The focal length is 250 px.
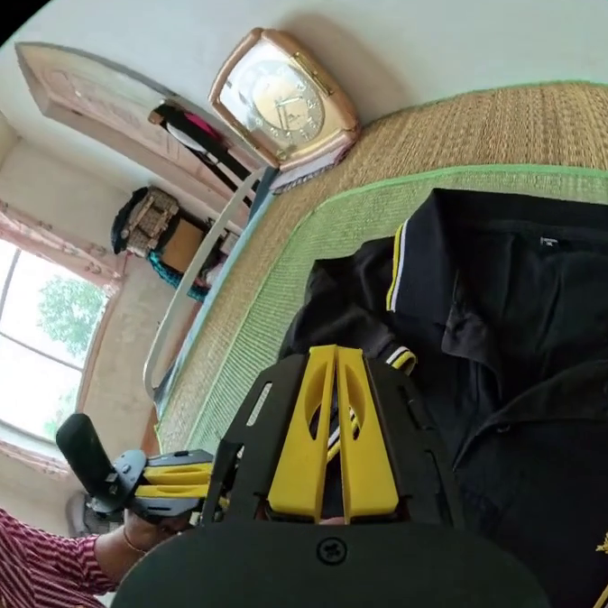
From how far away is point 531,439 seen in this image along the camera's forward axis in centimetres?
9.3

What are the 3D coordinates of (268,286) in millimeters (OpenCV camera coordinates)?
(-65, -33, 463)

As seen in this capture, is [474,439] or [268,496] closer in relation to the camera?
[268,496]

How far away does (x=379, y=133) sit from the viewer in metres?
0.453

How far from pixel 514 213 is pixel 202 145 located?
98.0 centimetres

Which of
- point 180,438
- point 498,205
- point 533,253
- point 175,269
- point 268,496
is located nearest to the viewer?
point 268,496

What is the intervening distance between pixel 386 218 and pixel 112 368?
3.110 metres

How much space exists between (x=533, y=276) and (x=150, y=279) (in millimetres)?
2960

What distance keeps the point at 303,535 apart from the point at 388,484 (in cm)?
2.8

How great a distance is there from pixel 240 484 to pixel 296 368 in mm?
50

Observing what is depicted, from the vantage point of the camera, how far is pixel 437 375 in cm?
16.1

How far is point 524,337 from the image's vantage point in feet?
0.411

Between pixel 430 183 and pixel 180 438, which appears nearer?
pixel 430 183

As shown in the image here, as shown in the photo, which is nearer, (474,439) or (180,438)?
(474,439)

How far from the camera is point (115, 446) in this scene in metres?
2.317

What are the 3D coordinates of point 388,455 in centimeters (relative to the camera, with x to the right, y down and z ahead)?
(2.4, 4.4, 6.2)

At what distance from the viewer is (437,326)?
18.0 centimetres

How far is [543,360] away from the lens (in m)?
0.109

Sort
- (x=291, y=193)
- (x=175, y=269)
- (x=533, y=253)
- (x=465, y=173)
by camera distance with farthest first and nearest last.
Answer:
(x=175, y=269), (x=291, y=193), (x=465, y=173), (x=533, y=253)

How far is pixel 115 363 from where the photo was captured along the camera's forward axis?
92.12 inches

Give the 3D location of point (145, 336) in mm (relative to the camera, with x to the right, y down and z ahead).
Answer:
(-1767, 287, 2518)

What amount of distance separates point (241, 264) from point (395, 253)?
47.9 cm

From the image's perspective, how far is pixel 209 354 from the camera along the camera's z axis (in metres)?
0.538
